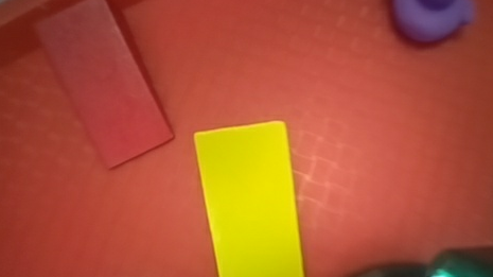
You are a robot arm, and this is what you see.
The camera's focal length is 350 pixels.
Query: the depth at the yellow wedge?
a. 12.1 centimeters b. 21.2 centimeters
Result: a. 12.1 centimeters
Query: the depth at the dull red rectangle?
a. 13.3 centimeters b. 27.1 centimeters c. 6.5 centimeters d. 3.2 centimeters
Result: a. 13.3 centimeters
Query: Is the dull red rectangle's width under 7 centimeters?
a. Yes b. No
Result: a. Yes
Query: How far do you reckon the dull red rectangle located at (104,81) is from the yellow wedge located at (251,214)?
a. 4.8 centimeters b. 7.9 centimeters
Result: b. 7.9 centimeters
